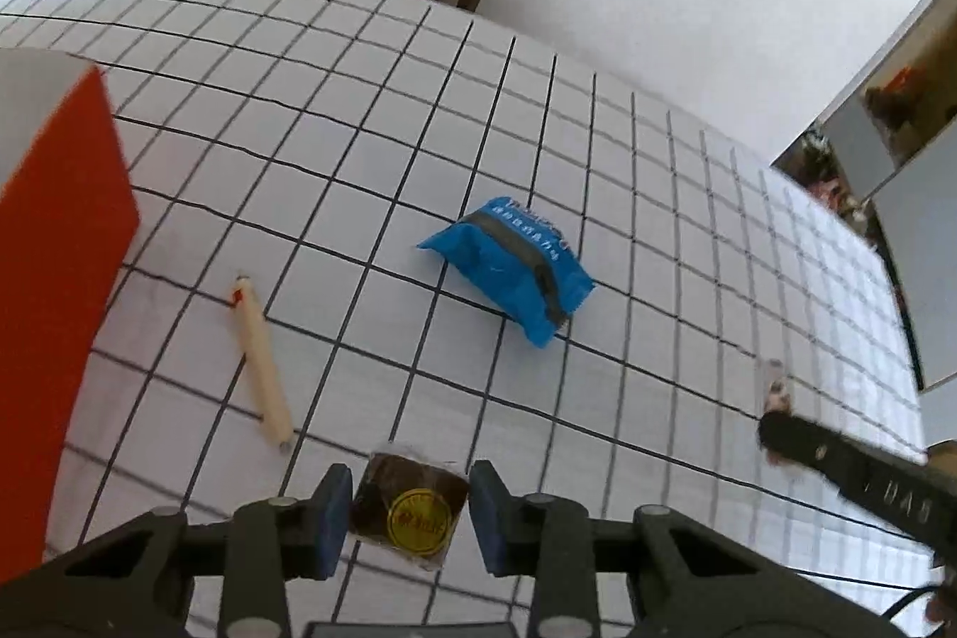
The depth of the dark brown square snack @ 416,494 is 138 millimetres.
Straight-line distance, the red-sided open box @ 12,329 to the beige stick snack @ 264,365: 111 millimetres.
The distance from the camera to the red-sided open box is 146 millimetres.
In the real world, the longest dimension of the blue snack packet is about 74 millimetres.
